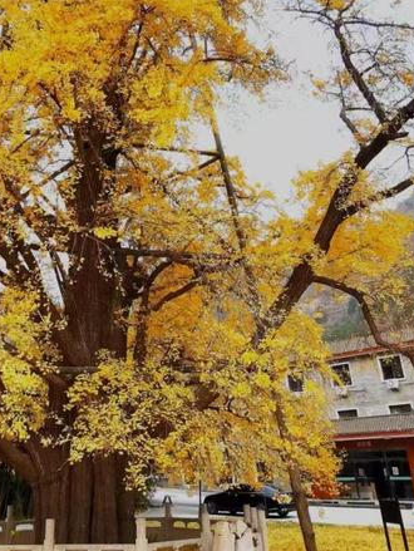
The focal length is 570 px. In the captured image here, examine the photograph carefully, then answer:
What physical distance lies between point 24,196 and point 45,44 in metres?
2.78

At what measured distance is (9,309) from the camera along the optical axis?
961 centimetres

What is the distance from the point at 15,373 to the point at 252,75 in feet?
28.8

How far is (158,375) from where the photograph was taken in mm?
9602

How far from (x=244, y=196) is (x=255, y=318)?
8.18 ft

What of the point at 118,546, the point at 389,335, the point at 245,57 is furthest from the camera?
the point at 389,335

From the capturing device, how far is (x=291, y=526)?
22533 mm

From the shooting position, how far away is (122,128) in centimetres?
1031

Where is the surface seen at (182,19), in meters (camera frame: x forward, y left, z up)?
(9.20, 0.40, 4.33)

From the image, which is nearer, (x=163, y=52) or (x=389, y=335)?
(x=163, y=52)

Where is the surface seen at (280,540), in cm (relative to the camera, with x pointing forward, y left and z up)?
(1840, -198, -753)

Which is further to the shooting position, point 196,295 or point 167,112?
point 196,295

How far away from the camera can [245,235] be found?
34.8ft

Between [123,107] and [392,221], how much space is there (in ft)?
20.5

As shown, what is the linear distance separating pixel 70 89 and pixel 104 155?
2860 mm

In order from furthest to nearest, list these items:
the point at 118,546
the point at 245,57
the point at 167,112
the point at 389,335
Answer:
the point at 389,335 > the point at 245,57 > the point at 118,546 > the point at 167,112

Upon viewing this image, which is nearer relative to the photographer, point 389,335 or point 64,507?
point 64,507

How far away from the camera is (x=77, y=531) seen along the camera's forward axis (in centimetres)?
1086

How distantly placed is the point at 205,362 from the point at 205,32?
627cm

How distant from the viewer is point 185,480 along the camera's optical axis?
12.0 m

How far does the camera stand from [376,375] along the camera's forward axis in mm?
33022

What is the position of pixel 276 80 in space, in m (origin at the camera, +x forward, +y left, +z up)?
(13.21, -1.61, 4.57)

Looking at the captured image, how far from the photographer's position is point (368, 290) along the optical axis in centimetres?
1253
